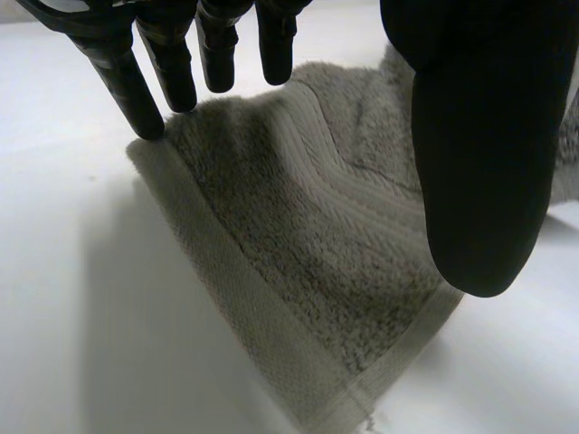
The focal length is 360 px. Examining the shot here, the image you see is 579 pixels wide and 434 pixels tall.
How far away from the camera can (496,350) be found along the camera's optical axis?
0.762 feet

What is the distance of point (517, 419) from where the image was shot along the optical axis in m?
0.20

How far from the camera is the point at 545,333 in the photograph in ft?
0.81

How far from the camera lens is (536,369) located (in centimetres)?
22.8

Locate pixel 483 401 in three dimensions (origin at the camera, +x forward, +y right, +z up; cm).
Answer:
(20.8, 11.4, -10.8)

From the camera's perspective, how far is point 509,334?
24.2 cm

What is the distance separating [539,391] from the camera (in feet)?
0.71

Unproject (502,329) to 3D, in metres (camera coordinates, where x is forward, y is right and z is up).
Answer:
(0.244, 0.147, -0.076)

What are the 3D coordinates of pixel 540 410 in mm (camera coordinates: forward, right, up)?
(211, 150, -114)

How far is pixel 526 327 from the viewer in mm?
248

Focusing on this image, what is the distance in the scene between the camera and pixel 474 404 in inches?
8.10

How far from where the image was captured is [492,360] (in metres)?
0.23
